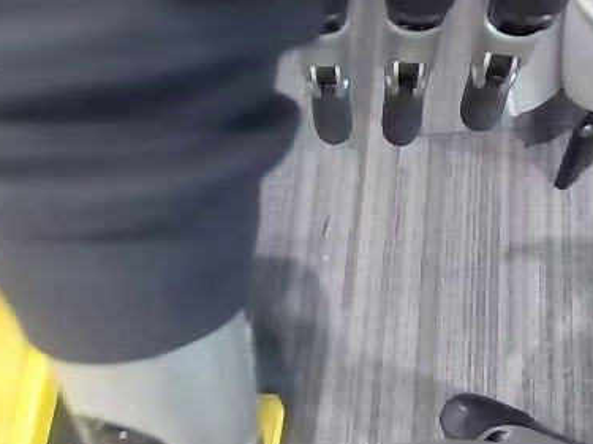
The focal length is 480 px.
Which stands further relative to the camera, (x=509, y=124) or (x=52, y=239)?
(x=509, y=124)

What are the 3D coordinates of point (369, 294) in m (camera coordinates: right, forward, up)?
(0.101, 0.647, -0.100)

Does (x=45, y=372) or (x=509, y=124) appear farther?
(x=509, y=124)

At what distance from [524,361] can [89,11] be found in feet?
1.98

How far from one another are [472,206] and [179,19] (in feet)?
2.10

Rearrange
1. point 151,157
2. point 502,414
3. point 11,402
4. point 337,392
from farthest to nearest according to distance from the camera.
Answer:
point 337,392 > point 502,414 > point 11,402 > point 151,157

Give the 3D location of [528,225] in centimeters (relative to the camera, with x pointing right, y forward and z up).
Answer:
(30.2, 58.8, -0.3)

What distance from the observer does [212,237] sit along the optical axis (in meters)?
0.05

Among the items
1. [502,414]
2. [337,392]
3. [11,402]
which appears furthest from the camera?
[337,392]

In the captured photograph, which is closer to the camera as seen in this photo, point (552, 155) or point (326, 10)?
point (326, 10)

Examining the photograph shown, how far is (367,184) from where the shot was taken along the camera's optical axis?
2.333ft

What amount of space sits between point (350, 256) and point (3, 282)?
2.108 feet

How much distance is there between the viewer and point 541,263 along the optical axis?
1.860 ft

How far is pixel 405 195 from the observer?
677 mm

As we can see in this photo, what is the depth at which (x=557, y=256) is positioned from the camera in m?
0.56

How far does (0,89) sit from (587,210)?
0.66 metres

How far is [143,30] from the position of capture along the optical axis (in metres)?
0.04

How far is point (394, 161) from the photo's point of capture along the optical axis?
70.5 centimetres

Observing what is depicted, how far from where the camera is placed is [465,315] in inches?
22.94

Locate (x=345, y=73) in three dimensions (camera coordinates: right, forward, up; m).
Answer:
(0.013, 0.129, 0.040)

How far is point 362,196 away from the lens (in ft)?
2.32

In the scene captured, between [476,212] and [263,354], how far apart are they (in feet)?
1.19

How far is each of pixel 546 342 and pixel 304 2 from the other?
0.59 m
